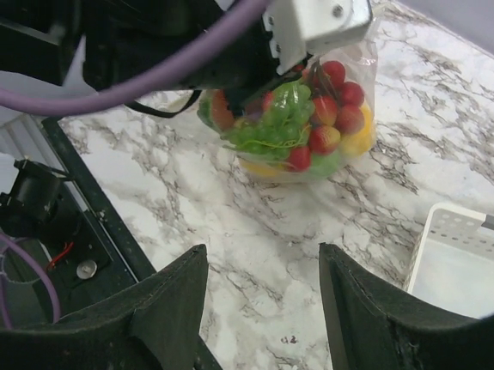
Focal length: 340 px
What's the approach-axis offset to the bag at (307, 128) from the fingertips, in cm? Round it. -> 24 cm ahead.
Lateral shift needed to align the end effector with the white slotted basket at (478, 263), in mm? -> About 284 mm right, I think.
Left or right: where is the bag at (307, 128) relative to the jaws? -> Right, that's it.
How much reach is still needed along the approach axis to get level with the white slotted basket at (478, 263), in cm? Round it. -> About 16 cm, forward only.
